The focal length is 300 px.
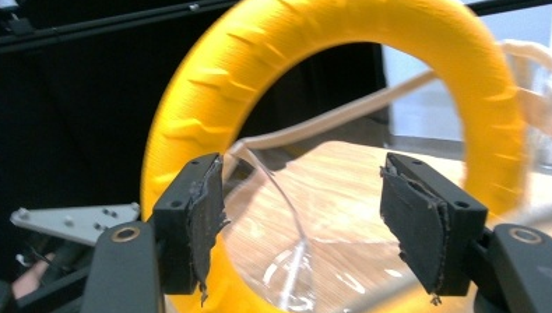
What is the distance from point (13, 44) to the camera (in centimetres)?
80.4

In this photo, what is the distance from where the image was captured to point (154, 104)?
116.8cm

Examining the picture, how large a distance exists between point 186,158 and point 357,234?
0.302 m

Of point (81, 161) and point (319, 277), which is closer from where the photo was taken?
point (319, 277)

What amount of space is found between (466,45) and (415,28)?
0.100ft

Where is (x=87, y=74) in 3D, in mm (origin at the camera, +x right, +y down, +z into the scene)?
(-630, -273, 1010)

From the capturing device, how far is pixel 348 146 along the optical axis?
2.077ft

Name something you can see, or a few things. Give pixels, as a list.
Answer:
- ring (330, 32)

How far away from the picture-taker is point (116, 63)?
3.470 ft

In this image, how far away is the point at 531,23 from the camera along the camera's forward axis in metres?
1.054

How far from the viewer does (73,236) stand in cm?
23.3

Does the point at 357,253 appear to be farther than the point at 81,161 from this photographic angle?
No

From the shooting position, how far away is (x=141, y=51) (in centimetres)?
109.7

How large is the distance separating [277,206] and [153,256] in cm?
44.1

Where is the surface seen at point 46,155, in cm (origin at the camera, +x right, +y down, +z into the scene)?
(-74.1, -0.2, 97.6)

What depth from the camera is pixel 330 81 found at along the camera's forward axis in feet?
4.957

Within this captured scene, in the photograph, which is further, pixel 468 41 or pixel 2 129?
pixel 2 129

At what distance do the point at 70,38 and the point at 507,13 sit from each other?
4.248ft
